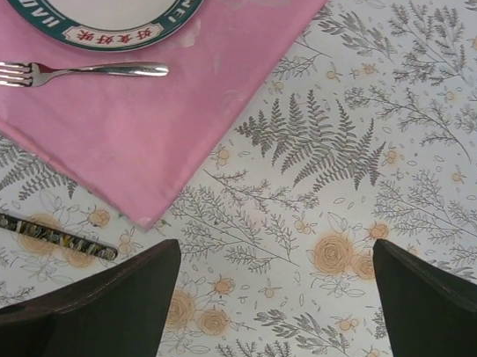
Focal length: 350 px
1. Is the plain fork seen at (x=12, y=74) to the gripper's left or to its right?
The answer is left.
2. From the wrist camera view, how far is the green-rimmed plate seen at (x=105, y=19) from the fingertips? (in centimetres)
30.5 centimetres in a straight line.
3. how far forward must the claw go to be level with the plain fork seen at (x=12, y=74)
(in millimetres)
Approx. 214 millimetres.
